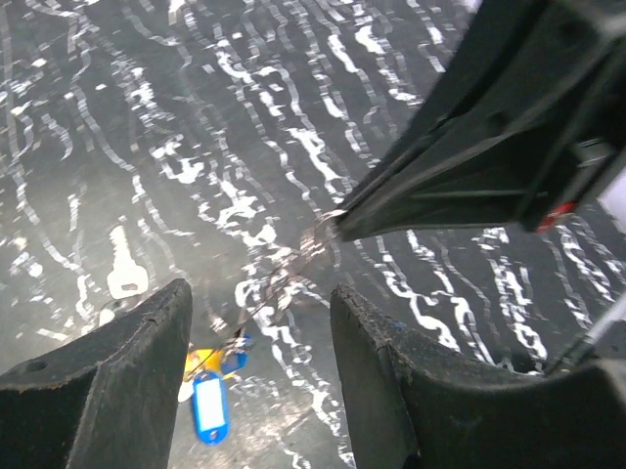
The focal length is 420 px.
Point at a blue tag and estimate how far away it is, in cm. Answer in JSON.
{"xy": [208, 400], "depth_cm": 29.3}
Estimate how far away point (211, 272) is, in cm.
32.9
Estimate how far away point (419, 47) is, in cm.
53.9
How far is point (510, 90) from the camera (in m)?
0.140
